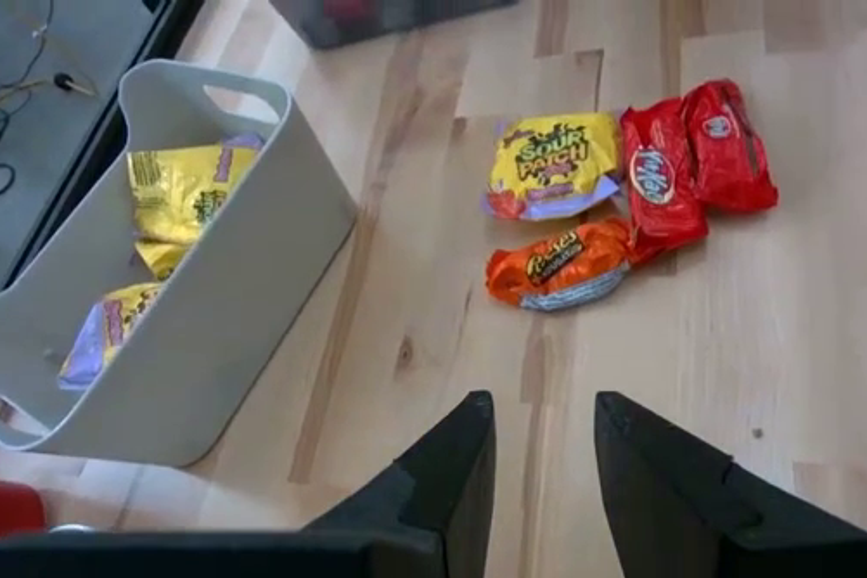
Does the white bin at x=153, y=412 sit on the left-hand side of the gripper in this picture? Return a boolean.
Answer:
True
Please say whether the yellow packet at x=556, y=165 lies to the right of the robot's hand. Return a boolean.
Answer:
True
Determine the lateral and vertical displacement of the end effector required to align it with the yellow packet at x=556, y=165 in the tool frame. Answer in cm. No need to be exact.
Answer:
To line the gripper up with the yellow packet at x=556, y=165 in its own frame, it should move 2 centimeters right and 3 centimeters up.
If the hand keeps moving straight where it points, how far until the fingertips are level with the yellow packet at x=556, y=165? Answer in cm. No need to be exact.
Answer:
Moving straight along its axis, the tool tip reaches the level of the yellow packet at x=556, y=165 after 20 centimeters.
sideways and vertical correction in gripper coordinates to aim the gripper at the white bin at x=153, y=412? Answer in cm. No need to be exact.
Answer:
To center the white bin at x=153, y=412 on the tool axis, the gripper moves 16 centimeters left and 7 centimeters down.
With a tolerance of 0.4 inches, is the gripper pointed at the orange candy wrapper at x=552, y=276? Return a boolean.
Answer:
False
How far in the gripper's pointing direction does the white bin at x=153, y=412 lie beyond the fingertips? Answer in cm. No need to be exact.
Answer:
Along where the gripper points, the separation between its tips and the white bin at x=153, y=412 is 12 centimeters.
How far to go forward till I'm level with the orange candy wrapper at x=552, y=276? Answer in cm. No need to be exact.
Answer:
To be level with the orange candy wrapper at x=552, y=276, the gripper must still advance 15 centimeters.
